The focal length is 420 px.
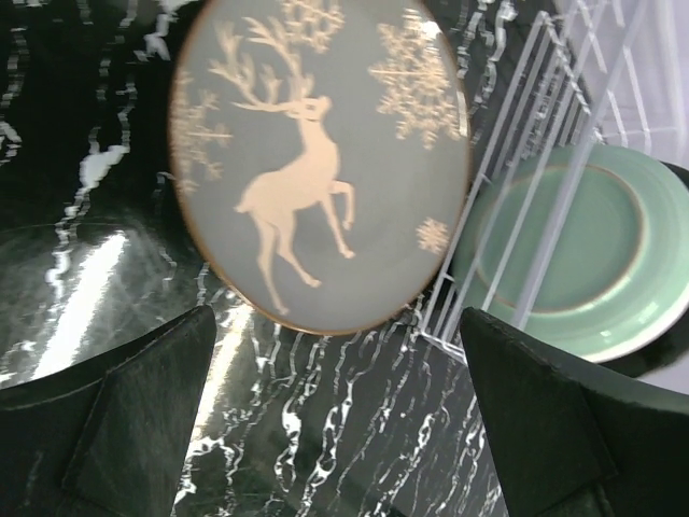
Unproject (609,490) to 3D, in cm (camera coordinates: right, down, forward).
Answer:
(4.4, 3.8, 6.9)

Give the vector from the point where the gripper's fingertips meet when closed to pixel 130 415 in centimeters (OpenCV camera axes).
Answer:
(-4.4, 1.3, -6.1)

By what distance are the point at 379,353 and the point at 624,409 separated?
348 millimetres

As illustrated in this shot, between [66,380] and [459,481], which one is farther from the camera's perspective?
[459,481]

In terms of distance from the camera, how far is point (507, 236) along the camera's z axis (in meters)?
0.371

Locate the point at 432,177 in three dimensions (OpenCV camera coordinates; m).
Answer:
(0.062, -0.061, 0.301)

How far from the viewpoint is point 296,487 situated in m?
0.368

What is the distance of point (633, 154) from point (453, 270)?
7.09 inches

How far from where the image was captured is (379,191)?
27.9 centimetres

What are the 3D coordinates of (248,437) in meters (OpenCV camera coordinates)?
(-0.075, 0.134, 0.319)

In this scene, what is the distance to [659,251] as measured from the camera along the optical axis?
0.302 meters

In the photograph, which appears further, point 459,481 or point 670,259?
point 459,481

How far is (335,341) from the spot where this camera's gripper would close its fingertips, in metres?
0.217

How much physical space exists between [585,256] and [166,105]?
0.316 m

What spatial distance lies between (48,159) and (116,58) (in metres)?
0.060

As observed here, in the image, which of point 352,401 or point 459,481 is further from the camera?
point 459,481

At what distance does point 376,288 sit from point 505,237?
15.9 centimetres

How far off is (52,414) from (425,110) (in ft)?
0.910

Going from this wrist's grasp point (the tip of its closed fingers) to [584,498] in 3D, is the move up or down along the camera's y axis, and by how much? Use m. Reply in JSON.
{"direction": "down", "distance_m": 0.024}

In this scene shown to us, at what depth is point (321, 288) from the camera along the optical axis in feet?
0.838

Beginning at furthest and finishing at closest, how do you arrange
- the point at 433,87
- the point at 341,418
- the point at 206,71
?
the point at 341,418, the point at 433,87, the point at 206,71

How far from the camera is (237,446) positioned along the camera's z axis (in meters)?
0.314

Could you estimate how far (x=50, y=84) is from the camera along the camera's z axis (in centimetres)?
19.3

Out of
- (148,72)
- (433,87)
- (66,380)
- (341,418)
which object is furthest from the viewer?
(341,418)

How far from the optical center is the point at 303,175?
0.792 feet

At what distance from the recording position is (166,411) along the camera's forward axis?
0.348ft

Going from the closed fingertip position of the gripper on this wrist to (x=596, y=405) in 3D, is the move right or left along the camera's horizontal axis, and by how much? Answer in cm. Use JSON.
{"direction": "right", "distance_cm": 4.5}
